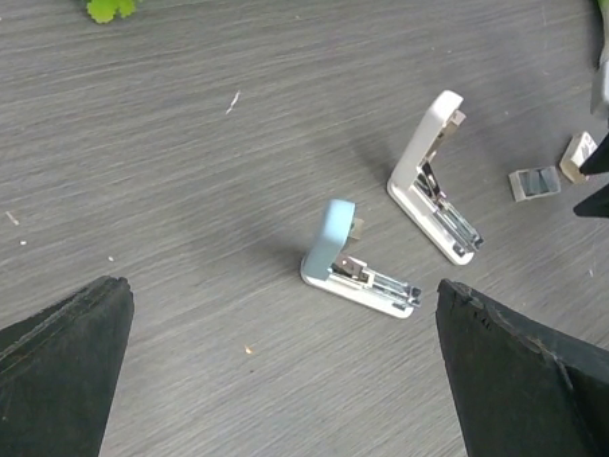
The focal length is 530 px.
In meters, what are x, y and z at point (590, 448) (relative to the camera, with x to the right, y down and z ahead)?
(0.041, 0.031, 0.076)

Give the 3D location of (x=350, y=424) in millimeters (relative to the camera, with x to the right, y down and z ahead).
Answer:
(35, 151, 409)

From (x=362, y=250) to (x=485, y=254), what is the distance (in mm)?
139

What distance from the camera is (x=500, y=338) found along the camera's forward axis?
0.106 metres

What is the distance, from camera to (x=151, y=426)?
1.139 ft

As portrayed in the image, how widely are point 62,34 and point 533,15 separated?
0.524 m

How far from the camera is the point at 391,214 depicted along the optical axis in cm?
47.1

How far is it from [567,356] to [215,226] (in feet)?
1.076

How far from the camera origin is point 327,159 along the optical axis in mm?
455

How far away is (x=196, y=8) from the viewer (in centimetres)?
43.3

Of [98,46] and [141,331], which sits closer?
[141,331]

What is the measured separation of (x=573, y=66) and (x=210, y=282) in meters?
0.523

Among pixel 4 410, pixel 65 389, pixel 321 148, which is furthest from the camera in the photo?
pixel 321 148

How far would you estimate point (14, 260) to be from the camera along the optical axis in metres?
0.333

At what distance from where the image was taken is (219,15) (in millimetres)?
440

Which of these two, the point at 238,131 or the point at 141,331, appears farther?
the point at 238,131

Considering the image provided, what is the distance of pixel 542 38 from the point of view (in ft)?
2.047

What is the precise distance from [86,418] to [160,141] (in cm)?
30.4

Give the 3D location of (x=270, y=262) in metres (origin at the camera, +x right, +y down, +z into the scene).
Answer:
(-0.026, 0.027, 0.410)

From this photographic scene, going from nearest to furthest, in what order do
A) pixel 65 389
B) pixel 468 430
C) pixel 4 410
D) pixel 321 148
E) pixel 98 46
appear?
pixel 4 410 → pixel 65 389 → pixel 468 430 → pixel 98 46 → pixel 321 148

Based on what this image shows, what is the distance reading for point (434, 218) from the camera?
0.469 metres

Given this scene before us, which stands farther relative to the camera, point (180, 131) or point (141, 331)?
point (180, 131)

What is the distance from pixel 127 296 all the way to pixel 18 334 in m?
0.049
